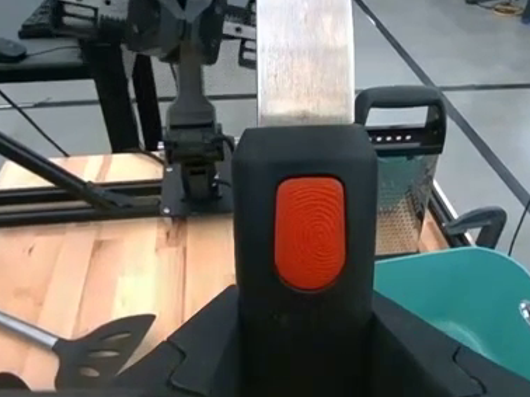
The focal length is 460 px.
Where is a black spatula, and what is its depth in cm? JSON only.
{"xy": [94, 355], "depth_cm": 51.7}
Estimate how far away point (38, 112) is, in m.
2.693
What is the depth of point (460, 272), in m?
0.511
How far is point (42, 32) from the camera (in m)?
1.093
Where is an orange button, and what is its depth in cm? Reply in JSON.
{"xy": [310, 218], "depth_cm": 8.0}
